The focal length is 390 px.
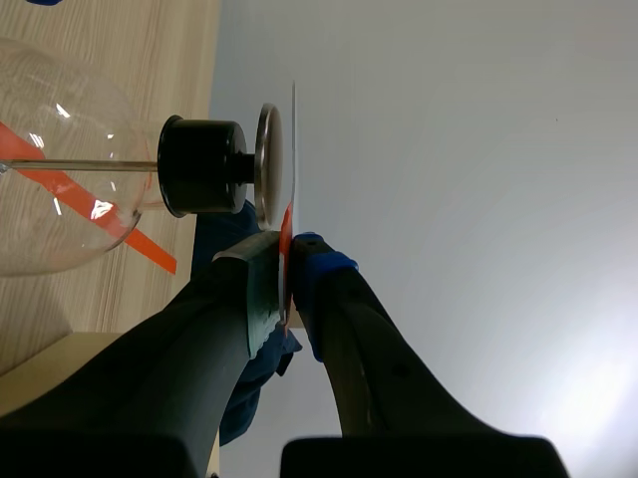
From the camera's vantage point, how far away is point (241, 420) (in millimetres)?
667

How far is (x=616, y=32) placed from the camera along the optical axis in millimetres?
927

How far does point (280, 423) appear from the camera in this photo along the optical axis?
4.850 feet

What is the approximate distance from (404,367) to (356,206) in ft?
3.371

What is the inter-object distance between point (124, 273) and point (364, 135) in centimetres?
76.3

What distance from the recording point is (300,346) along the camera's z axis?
0.790m

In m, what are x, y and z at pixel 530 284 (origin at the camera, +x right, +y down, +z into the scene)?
(0.646, 0.151, 1.218)

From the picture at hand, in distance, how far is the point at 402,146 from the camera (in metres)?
1.019

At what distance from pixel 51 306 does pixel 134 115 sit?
0.667 ft

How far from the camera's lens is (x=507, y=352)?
4.398ft

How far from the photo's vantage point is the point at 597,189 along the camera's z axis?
108.7cm

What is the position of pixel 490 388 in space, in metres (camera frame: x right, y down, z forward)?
(0.607, 0.560, 1.418)

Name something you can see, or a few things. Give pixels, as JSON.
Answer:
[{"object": "white disc", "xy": [293, 139]}, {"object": "metal plate", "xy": [267, 160]}]

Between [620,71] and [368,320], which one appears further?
[620,71]

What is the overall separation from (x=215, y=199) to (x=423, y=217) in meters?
1.016

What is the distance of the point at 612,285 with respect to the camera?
1226 mm

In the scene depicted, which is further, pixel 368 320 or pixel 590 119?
pixel 590 119

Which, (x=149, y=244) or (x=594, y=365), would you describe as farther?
(x=594, y=365)
